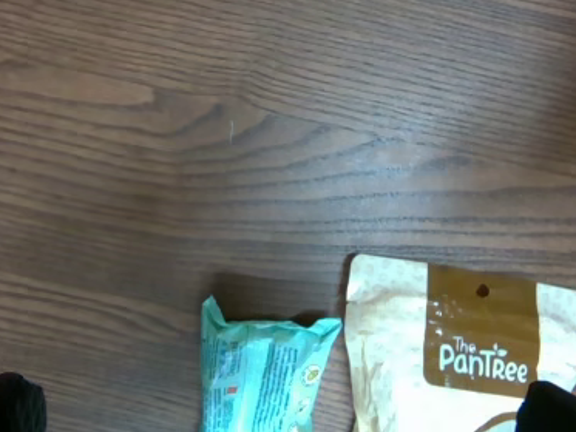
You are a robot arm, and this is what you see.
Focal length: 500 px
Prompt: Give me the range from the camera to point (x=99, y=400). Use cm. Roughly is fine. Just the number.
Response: 29

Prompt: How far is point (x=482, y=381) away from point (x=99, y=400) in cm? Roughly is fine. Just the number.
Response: 22

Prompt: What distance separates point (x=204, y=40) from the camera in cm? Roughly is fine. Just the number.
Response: 29

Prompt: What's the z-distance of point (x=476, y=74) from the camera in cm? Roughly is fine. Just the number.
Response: 30

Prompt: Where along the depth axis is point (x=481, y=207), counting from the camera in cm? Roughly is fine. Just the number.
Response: 30

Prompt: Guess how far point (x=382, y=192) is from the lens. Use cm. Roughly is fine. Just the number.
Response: 30

